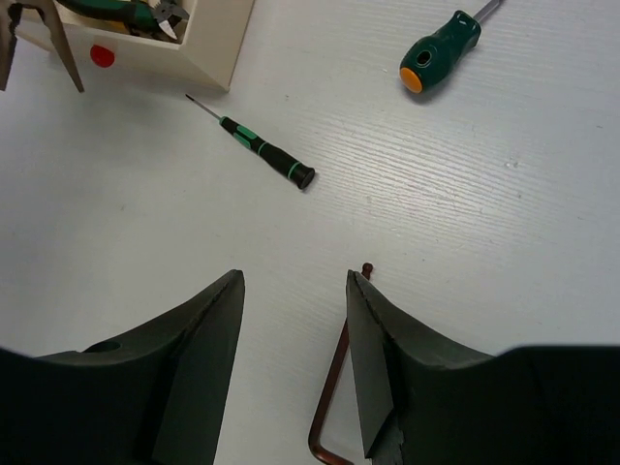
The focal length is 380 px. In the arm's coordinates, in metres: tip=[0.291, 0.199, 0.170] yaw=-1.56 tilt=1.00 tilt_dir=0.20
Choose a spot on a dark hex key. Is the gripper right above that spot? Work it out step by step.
Dark hex key: pixel (330, 386)
Going straight down, the gripper lands at: (358, 276)
Error right in the picture ≈ -0.022 m
Error up in the picture ≈ -0.086 m
Picture right, in the arm's axes = (cos(yaw), sin(yaw)) = (cos(-1.56), sin(-1.56)) = (0.011, -1.000)
Picture up, in the arm's axes = (-sin(yaw), cos(yaw)) = (1.000, 0.011)
Move = error right · picture right + error up · picture up = -0.022 · (0.011, -1.000) + (-0.086) · (1.000, 0.011) = (-0.086, 0.021) m
Goal = tip + move = (0.291, 0.199) + (-0.086, 0.021) = (0.205, 0.220) m
Length of the move = √((-0.086)² + 0.021²) = 0.089 m
Lined up (within 0.02 m)? 0.089 ≥ 0.02, so no
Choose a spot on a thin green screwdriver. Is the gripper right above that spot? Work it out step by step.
Thin green screwdriver: pixel (262, 150)
Going straight down, the gripper lands at: (358, 276)
Error right in the picture ≈ -0.077 m
Error up in the picture ≈ 0.103 m
Picture right, in the arm's axes = (cos(yaw), sin(yaw)) = (cos(-1.56), sin(-1.56)) = (0.011, -1.000)
Picture up, in the arm's axes = (-sin(yaw), cos(yaw)) = (1.000, 0.011)
Move = error right · picture right + error up · picture up = -0.077 · (0.011, -1.000) + 0.103 · (1.000, 0.011) = (0.102, 0.078) m
Goal = tip + move = (0.291, 0.199) + (0.102, 0.078) = (0.393, 0.277) m
Length of the move = √(0.102² + 0.078²) = 0.128 m
Lined up (within 0.02 m)? 0.128 ≥ 0.02, so no
